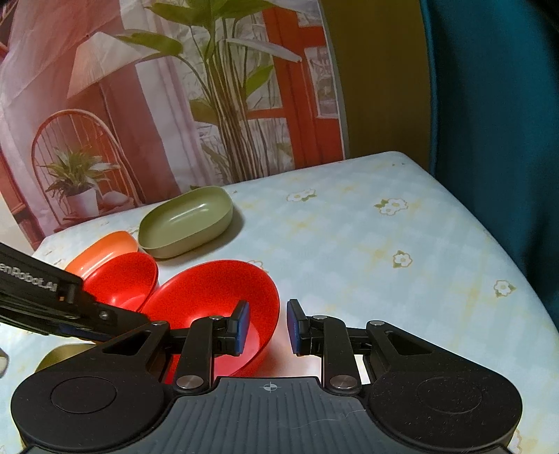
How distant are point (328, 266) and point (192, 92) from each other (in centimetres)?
45.3

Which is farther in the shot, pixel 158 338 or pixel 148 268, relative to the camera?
pixel 148 268

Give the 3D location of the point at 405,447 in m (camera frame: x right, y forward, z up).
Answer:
(0.027, 0.034, -0.040)

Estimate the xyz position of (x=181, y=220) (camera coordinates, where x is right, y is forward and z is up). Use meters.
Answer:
(-0.142, 0.413, 0.038)

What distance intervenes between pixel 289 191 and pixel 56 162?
702mm

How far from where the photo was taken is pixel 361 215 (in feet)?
1.054

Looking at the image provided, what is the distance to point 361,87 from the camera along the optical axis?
439 millimetres

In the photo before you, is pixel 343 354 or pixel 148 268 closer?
pixel 343 354

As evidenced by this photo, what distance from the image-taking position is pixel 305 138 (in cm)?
50.8

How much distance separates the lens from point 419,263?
23.1cm

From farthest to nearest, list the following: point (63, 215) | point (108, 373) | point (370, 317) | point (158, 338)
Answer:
point (63, 215) > point (370, 317) > point (158, 338) > point (108, 373)

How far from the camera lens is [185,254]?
0.344 metres

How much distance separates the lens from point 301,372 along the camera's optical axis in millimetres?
179

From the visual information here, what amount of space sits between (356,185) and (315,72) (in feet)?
0.811

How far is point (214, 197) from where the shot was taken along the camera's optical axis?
1.394 ft

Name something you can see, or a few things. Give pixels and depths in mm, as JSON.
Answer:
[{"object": "smaller red bowl", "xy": [210, 297], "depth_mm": 207}, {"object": "larger red bowl", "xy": [122, 279], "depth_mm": 276}]

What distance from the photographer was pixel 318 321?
0.315 feet

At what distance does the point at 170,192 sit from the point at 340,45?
0.526m
